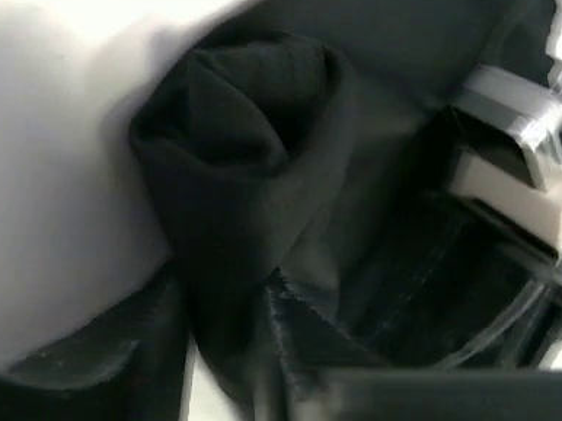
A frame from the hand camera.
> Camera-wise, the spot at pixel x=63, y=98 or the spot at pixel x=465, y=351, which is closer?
the spot at pixel x=63, y=98
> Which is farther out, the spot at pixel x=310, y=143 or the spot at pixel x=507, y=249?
the spot at pixel x=507, y=249
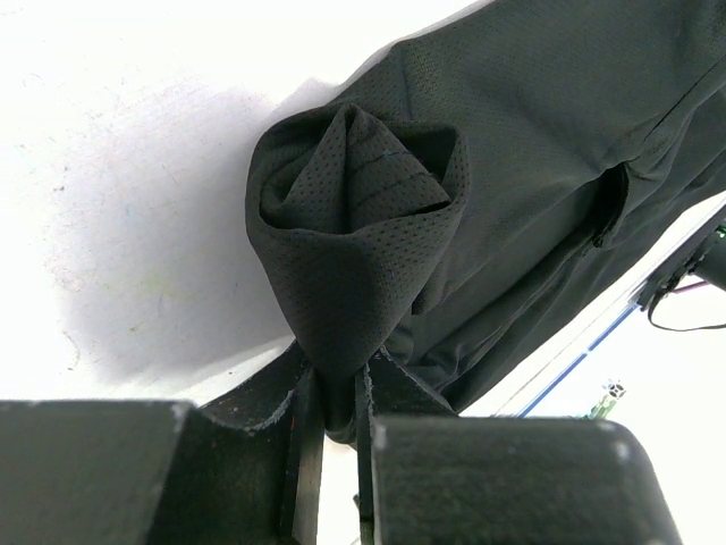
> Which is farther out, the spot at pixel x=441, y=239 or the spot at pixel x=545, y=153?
the spot at pixel x=545, y=153
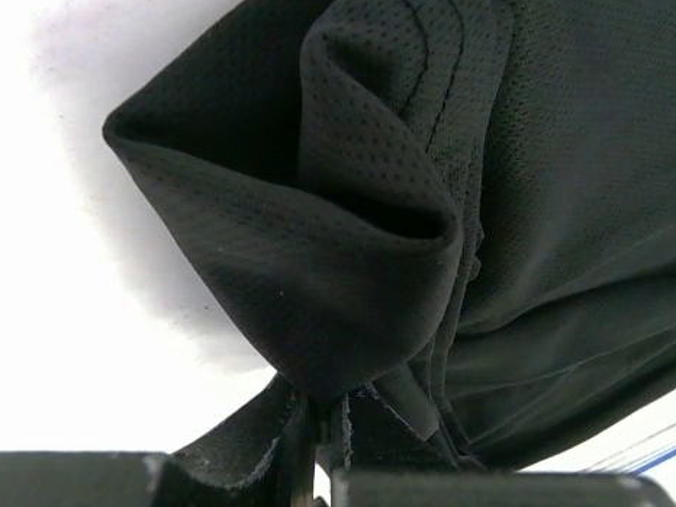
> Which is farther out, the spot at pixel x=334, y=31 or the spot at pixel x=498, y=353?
the spot at pixel x=498, y=353
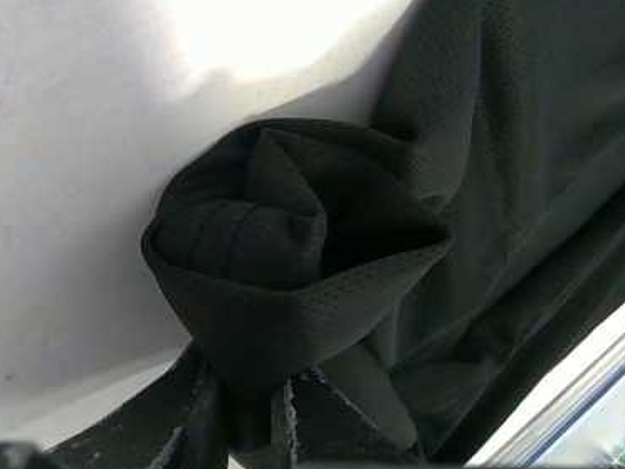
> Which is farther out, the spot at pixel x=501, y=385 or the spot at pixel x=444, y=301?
the spot at pixel x=501, y=385
